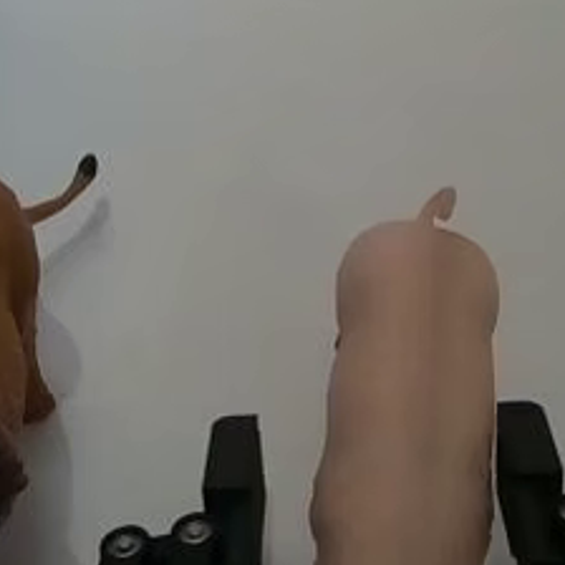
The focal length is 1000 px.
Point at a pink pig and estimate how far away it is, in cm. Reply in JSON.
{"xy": [402, 480], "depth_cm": 15.6}
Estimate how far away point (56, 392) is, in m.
0.195
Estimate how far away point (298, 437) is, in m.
0.198
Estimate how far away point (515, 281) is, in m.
0.233
